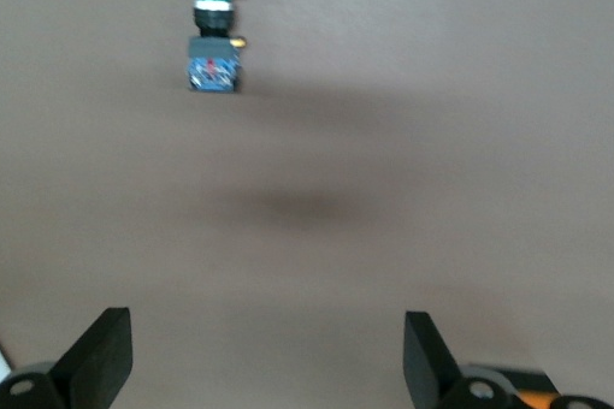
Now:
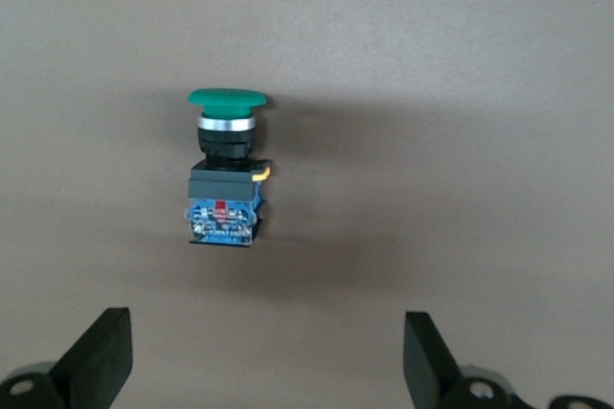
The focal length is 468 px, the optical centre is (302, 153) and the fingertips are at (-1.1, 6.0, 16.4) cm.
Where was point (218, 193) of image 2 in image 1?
[209, 54]
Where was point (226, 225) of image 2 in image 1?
[214, 77]
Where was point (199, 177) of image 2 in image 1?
[195, 43]
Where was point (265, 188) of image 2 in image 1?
[240, 57]
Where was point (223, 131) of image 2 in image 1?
[211, 10]
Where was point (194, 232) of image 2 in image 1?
[191, 82]
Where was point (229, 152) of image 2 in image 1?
[215, 24]
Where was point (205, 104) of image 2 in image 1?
out of view
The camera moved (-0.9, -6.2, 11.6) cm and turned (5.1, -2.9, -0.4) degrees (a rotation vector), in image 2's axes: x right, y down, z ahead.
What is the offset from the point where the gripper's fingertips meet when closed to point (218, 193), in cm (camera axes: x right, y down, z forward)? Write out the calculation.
Match in image 1: (209, 54)
Lens distortion: small
With the camera's turn undone = (209, 54) rotated by (-5.1, 2.9, 0.4) degrees = (235, 97)
Parallax in y = 97 - 193 = -96 px
Pixels from centre = 97 - 153 = -56 px
Depth = (focal length × move down - pixels from centre × move ahead) / parallax = (468 × (-6.2) - (-56) × 11.6) / (-96) = (-2901.6 - (-649.6)) / (-96) = -2252 / (-96) = 23.5 cm
Right of the camera = (x - centre x) × depth / focal length = (218 - 302) × 23.5 / 468 = -4.2 cm
Down from the camera = (y - centre y) × depth / focal length = (193 - 153) × 23.5 / 468 = 2.0 cm
From the fingertips = (right, down, depth) - fingertips = (-4.2, 2.0, 23.5) - (-1.1, 6.0, 16.4) = (-3.1, -4.0, 7.1) cm
Would the fingertips close on that exact spot? no
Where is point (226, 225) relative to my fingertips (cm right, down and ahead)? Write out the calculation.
Match in image 1: (214, 77)
Lens distortion: small
With the camera's turn undone = (214, 77) rotated by (-5.1, 2.9, 0.4) degrees = (239, 119)
Parallax in y = 119 - 225 = -106 px
Pixels from centre = 119 - 153 = -34 px
Depth = (focal length × move down - pixels from centre × move ahead) / parallax = (468 × (-6.2) - (-34) × 11.6) / (-106) = (-2901.6 - (-394.4)) / (-106) = -2507.2 / (-106) = 23.7 cm
Right of the camera = (x - centre x) × depth / focal length = (226 - 302) × 23.7 / 468 = -3.8 cm
Down from the camera = (y - centre y) × depth / focal length = (225 - 153) × 23.7 / 468 = 3.6 cm
From the fingertips = (right, down, depth) - fingertips = (-3.8, 3.6, 23.7) - (-1.1, 6.0, 16.4) = (-2.7, -2.4, 7.3) cm
Would the fingertips close on that exact spot? no
